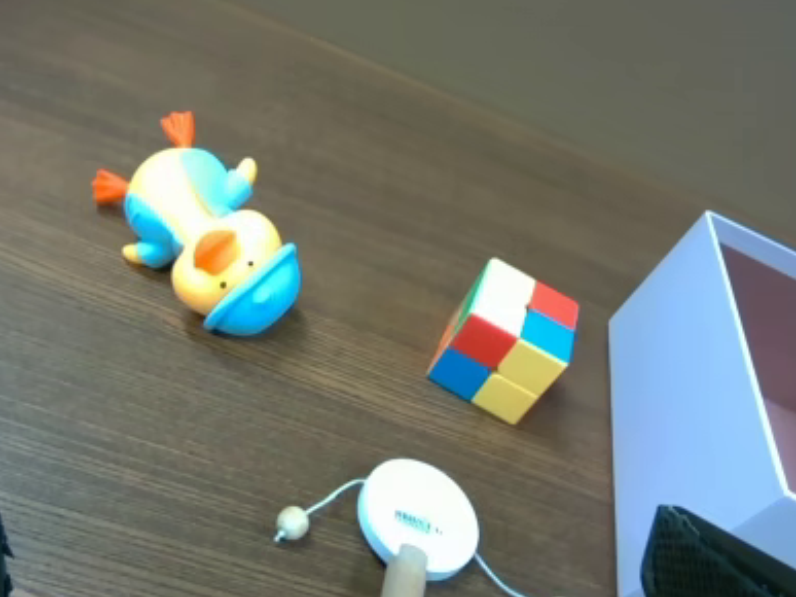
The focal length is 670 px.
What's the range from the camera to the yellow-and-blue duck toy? 28.4 cm
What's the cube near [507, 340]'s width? 5.3 cm
